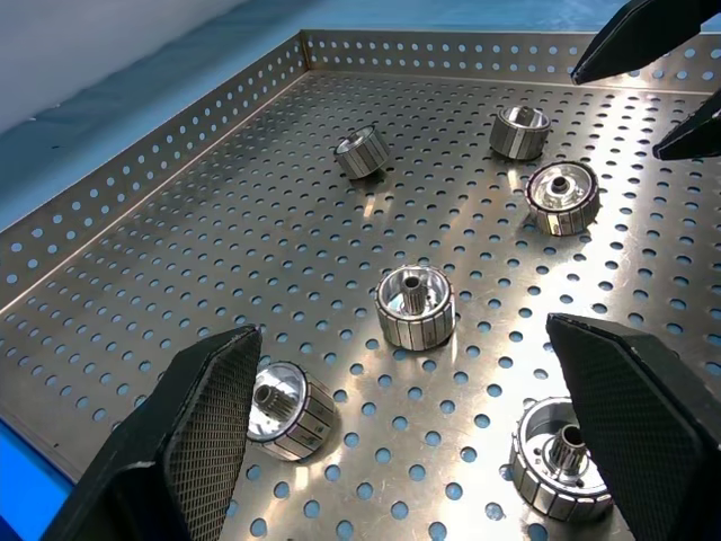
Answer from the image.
Let me know whether the metal roller at column 522, row 129 exceeds 0.06 metres in width. Reply YES or NO.
NO
i need the depth for the metal roller at column 522, row 129
In meters, please.
Approximately 0.279 metres
